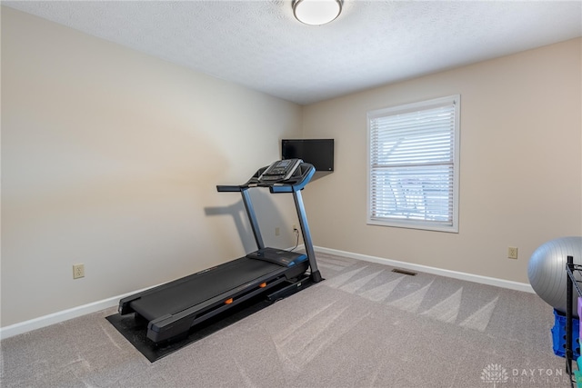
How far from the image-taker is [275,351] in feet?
5.95

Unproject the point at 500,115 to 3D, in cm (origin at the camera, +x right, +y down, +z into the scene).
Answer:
(216, -81, 279)

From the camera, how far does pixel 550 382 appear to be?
1493mm

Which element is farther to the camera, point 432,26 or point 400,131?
point 400,131

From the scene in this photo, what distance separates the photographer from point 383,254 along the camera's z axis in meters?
3.69

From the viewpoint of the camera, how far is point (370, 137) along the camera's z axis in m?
3.77

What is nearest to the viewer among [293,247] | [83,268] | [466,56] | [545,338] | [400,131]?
[545,338]

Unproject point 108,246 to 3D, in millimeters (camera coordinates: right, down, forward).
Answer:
(-1659, 480, 2467)

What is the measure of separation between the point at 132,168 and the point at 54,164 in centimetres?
57

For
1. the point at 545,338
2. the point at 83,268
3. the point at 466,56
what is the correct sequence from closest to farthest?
the point at 545,338, the point at 83,268, the point at 466,56

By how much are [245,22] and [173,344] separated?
2.47 metres

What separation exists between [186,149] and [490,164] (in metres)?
3.27

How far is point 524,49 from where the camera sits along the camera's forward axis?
2605 millimetres

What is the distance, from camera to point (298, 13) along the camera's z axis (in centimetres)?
195

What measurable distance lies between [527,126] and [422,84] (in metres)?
1.17

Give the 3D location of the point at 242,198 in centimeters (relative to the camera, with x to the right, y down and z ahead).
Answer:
(-61, 6, 341)

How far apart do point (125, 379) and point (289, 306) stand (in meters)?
1.30

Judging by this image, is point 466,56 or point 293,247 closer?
point 466,56

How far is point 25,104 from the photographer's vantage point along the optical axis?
2055mm

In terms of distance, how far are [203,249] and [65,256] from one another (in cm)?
126

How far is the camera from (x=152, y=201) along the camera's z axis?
2.75 metres

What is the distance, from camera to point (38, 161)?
6.93 ft

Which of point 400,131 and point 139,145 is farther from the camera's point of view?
point 400,131
